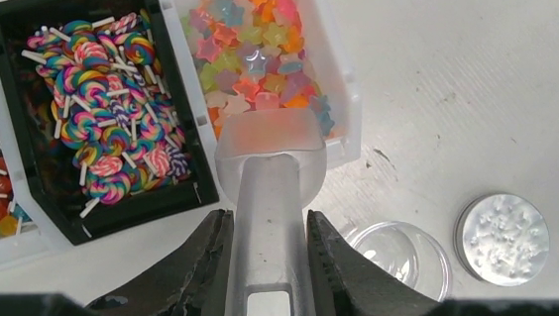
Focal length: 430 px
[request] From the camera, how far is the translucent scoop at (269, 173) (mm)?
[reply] Roughly 151 millimetres.
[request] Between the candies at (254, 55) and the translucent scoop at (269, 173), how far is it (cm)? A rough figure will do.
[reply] Roughly 23 centimetres.
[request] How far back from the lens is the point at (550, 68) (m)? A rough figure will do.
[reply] Roughly 0.42 metres.
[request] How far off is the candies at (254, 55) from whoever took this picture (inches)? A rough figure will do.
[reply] Roughly 14 inches.
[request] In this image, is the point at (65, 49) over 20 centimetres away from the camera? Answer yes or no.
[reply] Yes.
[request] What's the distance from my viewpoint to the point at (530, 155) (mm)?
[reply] Roughly 404 millimetres.
